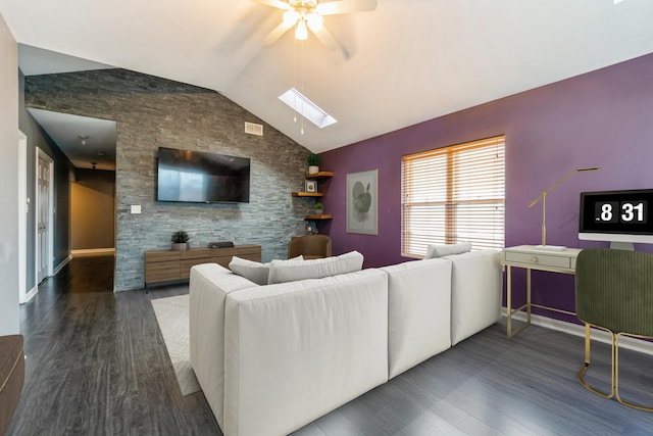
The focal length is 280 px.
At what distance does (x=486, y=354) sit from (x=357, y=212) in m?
3.20

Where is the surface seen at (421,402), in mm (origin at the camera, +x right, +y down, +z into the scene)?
(569, 1101, 1692)

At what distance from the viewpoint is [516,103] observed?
3.11m

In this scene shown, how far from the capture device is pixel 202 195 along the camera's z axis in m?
4.68

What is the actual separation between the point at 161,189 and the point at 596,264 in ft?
16.4

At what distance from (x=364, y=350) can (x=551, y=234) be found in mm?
2479

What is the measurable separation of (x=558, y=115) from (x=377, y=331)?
2.84m

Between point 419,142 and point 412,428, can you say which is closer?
point 412,428

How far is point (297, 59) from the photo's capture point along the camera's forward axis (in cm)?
370

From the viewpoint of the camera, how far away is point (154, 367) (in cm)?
209

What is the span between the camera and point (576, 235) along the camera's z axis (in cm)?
273

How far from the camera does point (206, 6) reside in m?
2.80

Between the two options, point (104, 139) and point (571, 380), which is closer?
point (571, 380)

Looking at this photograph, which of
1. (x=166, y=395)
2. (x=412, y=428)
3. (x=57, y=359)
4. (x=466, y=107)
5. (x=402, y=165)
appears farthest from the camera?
(x=402, y=165)

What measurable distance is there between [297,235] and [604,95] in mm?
4830

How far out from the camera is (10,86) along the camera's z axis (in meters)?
2.22

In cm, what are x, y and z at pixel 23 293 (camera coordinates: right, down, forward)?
(-377, 94, 354)

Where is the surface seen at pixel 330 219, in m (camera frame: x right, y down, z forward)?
(0.07, 0.02, 5.86)

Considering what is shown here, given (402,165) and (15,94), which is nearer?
(15,94)

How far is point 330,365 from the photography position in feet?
4.99

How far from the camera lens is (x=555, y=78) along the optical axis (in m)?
2.78

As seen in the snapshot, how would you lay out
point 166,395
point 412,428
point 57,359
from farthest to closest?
point 57,359
point 166,395
point 412,428

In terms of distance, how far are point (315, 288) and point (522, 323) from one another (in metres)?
2.67
